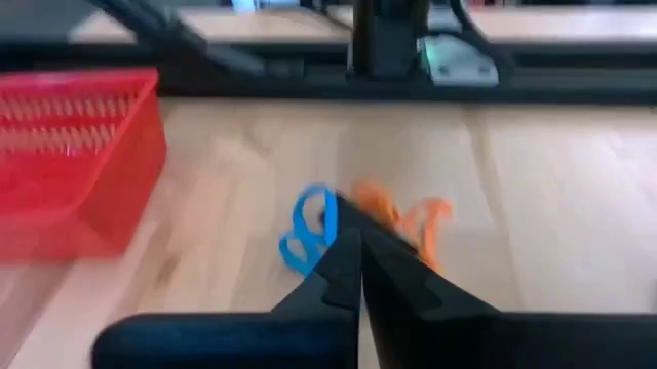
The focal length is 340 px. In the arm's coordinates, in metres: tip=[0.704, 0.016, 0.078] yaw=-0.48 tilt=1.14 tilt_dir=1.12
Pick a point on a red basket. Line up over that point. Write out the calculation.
Red basket: pixel (83, 145)
Spot straight below the gripper: (361, 324)
Offset right in the image ≈ -0.191 m
Offset up in the image ≈ 0.123 m
Image right, in the arm's axes = (cos(yaw), sin(yaw)) = (cos(-0.48), sin(-0.48)) = (0.887, -0.462)
Image up, in the arm's axes = (-sin(yaw), cos(yaw)) = (0.462, 0.887)
Move = offset right * image right + offset up * image up = -0.191 * (0.887, -0.462) + 0.123 * (0.462, 0.887) = (-0.113, 0.197) m
Goal = tip + move = (0.704, 0.016) + (-0.113, 0.197) = (0.591, 0.213) m
Length of the move = sqrt((-0.113)^2 + 0.197^2) = 0.227 m
Lined up before moving (within 0.02 m)? 0.227 >= 0.02, so no
